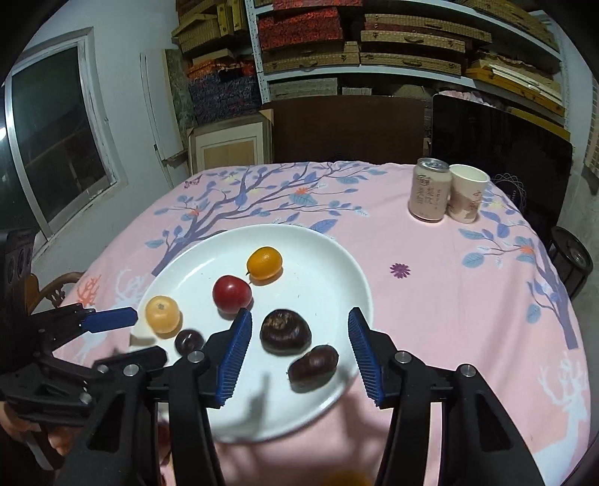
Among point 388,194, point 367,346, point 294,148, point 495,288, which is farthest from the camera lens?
point 294,148

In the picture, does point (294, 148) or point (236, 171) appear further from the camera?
point (294, 148)

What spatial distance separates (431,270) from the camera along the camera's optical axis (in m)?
0.253

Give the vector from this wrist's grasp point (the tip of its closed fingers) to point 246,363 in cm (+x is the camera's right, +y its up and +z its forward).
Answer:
(-5.1, -6.3, 6.2)

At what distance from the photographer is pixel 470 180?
262 mm

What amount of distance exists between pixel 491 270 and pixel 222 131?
57.49 inches

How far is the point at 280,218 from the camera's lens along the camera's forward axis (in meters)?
0.378

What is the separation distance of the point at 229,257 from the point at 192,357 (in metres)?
0.232

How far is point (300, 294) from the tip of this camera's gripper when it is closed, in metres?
0.115

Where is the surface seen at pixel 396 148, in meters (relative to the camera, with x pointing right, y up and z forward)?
(0.492, 0.551, 1.032)

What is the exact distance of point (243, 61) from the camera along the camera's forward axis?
4.293 feet

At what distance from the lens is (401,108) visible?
90.1 cm

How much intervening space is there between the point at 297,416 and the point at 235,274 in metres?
0.189

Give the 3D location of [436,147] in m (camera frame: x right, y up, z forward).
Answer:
(0.656, 0.521, 0.888)

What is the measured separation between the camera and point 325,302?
0.232 m

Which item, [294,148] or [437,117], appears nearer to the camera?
[437,117]

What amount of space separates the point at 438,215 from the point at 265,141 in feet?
3.669

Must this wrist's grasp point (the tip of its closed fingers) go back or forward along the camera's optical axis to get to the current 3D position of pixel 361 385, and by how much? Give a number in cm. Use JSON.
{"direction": "forward", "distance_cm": 4.0}

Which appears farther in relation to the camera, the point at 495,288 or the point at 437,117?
the point at 437,117

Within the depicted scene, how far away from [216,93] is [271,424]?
168.8 cm

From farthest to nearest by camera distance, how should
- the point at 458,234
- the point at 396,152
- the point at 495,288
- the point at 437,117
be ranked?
the point at 396,152 → the point at 437,117 → the point at 458,234 → the point at 495,288

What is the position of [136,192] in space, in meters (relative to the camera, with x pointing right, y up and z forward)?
(-1.011, 0.384, 1.121)

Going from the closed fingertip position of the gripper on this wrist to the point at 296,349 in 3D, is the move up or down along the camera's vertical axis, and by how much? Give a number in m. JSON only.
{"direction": "down", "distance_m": 0.044}

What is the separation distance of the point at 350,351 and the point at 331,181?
1.176 feet

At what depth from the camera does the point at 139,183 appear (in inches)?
44.12

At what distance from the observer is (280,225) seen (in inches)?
11.62

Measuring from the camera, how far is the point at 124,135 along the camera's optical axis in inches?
36.11
